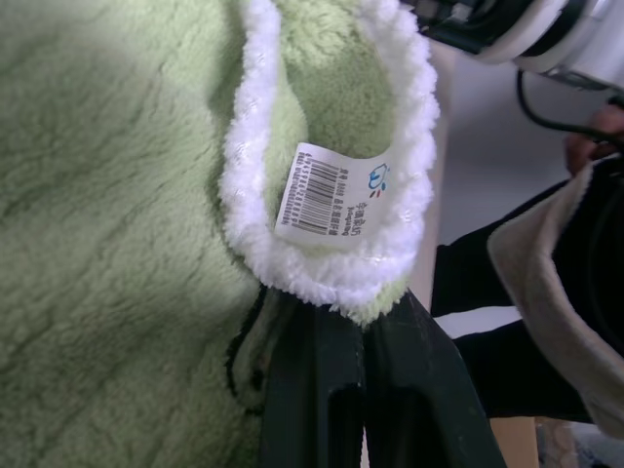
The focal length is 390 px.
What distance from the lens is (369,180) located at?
8.6cm

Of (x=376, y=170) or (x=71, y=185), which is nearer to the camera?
(x=71, y=185)

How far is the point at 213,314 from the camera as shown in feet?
0.224

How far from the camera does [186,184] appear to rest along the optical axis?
69mm

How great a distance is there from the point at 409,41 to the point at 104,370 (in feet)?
0.283

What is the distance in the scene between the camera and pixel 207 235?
69 mm

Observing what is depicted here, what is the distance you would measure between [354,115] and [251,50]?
1.21 inches

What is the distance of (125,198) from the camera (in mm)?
62

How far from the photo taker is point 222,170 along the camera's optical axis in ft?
0.246

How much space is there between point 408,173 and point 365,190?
0.012 metres

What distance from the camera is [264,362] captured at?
0.067 metres

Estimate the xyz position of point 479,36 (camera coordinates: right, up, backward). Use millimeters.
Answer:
(75, 91, -171)

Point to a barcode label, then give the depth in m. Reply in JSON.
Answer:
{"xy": [328, 190], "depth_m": 0.091}

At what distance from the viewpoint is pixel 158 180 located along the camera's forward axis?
6.6 centimetres

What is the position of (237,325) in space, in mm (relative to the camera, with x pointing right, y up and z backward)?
(-14, -16, -70)

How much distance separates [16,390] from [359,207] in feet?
0.216

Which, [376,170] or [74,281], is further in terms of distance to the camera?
[376,170]
